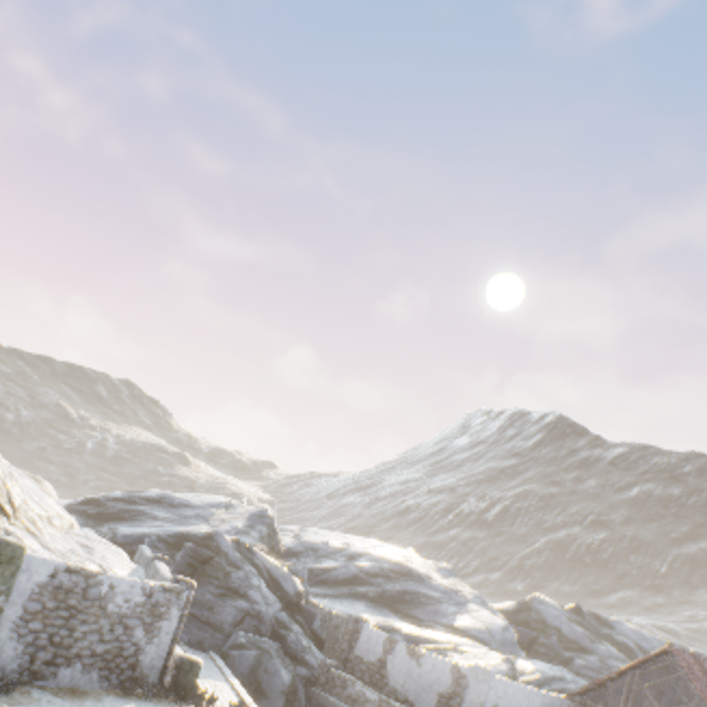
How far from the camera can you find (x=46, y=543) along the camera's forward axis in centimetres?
2164

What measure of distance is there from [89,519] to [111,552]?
10.7 meters

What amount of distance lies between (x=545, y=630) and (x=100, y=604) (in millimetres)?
34905

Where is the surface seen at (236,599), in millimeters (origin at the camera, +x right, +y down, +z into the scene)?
(-4885, 10377, 27192)

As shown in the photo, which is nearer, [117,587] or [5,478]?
[117,587]

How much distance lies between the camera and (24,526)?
21.9 metres

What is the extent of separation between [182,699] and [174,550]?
1238 cm

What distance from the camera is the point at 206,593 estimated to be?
90.5 feet

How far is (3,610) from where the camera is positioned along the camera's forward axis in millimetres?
13984

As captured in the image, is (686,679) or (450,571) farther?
(450,571)

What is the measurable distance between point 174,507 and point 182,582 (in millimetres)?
18716

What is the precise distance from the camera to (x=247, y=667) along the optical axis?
24.9 metres

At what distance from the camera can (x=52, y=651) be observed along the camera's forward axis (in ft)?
49.8

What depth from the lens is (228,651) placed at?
2524 cm

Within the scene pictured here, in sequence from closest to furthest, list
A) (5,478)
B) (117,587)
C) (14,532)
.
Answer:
(117,587)
(14,532)
(5,478)

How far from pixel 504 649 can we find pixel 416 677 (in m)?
14.5

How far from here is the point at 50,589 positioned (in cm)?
1509

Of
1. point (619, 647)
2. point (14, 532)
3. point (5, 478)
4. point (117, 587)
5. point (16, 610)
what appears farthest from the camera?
point (619, 647)

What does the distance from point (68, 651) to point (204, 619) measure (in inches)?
470

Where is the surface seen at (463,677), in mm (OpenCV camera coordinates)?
(3824, 11647, 23868)

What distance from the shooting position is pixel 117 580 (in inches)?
657

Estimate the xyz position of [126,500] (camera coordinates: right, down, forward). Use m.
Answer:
(-13.03, 8.60, 37.38)
